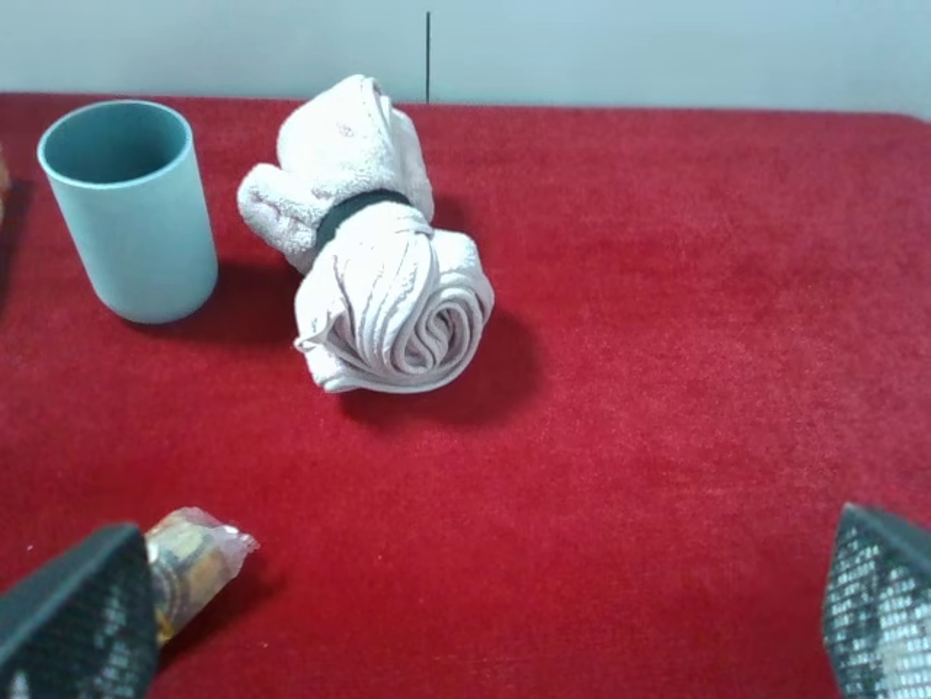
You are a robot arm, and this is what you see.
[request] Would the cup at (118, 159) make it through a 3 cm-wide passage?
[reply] No.
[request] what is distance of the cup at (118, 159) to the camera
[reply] Around 48.4 cm.
